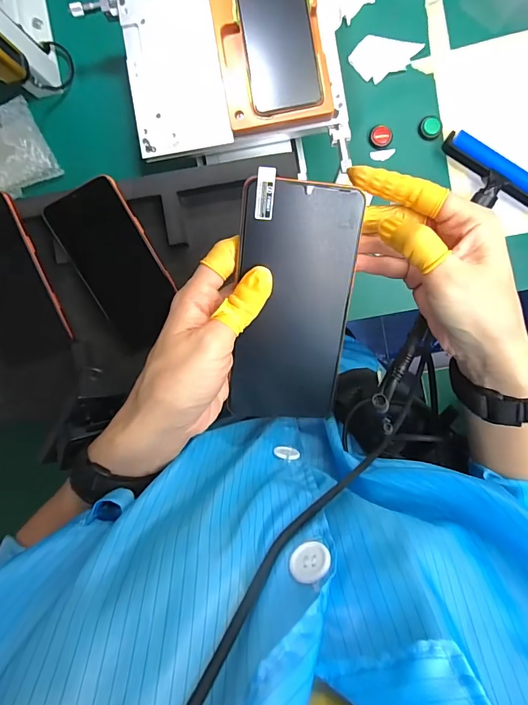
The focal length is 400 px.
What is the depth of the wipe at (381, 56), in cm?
55.6
